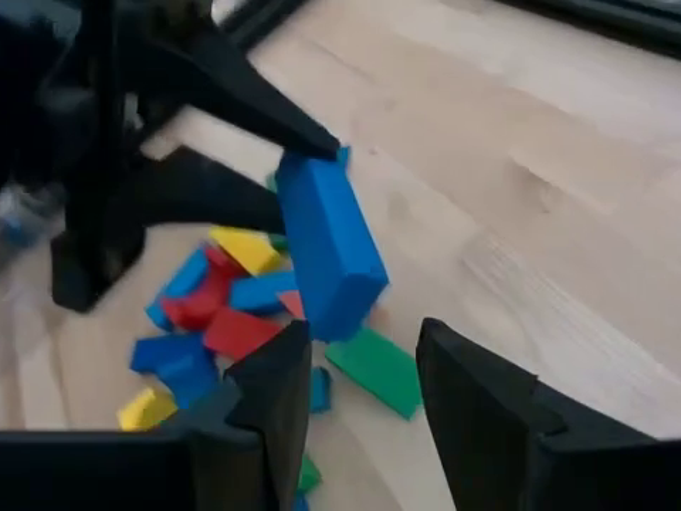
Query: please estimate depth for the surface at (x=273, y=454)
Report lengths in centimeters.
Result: 6.0
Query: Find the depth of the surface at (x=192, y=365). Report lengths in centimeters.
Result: 29.8
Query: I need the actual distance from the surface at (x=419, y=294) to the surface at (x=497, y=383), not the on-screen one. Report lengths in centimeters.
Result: 21.2
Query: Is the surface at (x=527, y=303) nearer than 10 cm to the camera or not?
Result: No.
